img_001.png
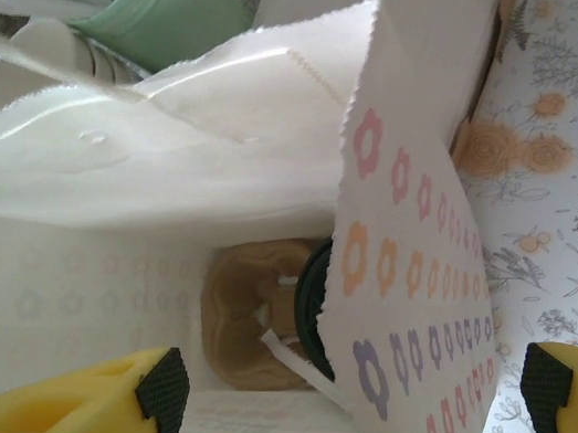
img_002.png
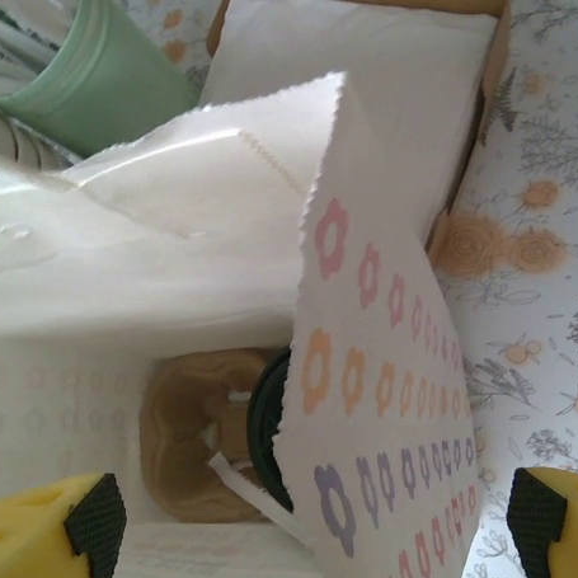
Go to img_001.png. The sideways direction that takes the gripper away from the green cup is right.
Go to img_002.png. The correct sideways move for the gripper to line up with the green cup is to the left.
